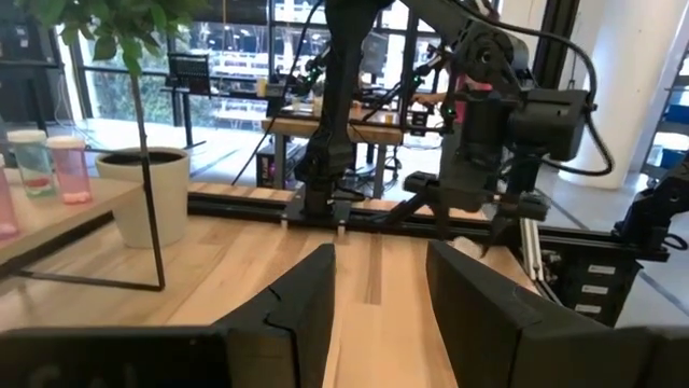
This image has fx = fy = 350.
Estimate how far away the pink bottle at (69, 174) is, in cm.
32.5
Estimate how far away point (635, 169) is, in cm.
385.8
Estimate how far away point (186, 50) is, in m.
3.88
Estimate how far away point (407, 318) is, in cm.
43.6
